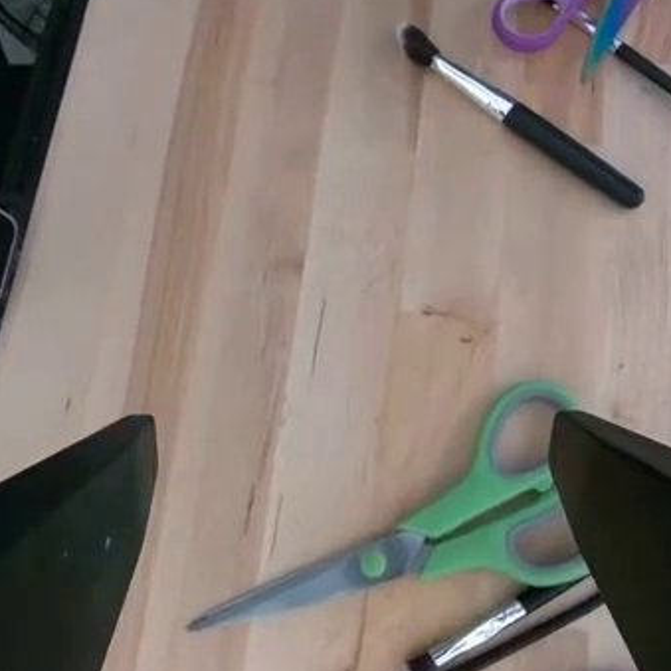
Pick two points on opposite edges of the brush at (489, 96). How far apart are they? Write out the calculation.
Real size ≈ 14.1 cm
Endpoints: (398, 32), (640, 204)
Apparent size = √((640 − 398)² + (204 − 32)²) = 297 px
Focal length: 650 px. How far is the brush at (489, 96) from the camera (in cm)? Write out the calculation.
Depth = focal length × real size / apparent size = 650 × 14.1 / 297 = 30.9 cm
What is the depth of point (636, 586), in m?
0.093
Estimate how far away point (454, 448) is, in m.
0.272
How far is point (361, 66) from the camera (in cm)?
32.4
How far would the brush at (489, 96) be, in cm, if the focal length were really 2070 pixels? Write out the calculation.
Depth = focal length × real size / apparent size = 2070 × 14.1 / 297 = 98.3 cm
